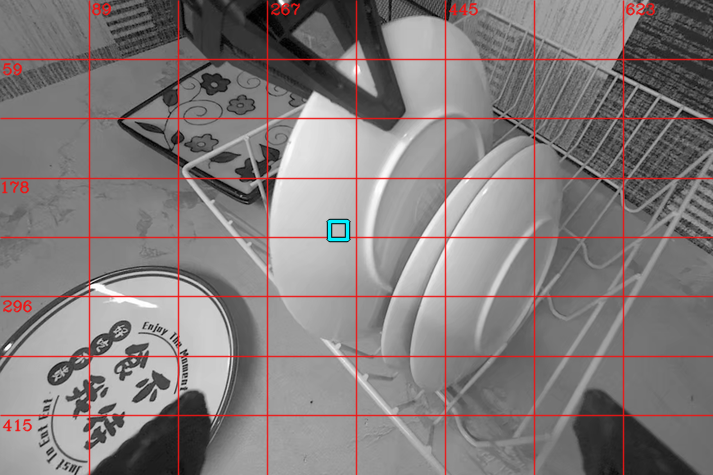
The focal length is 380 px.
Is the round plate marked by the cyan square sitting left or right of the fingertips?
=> left
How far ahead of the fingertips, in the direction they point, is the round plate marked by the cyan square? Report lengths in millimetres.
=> 101
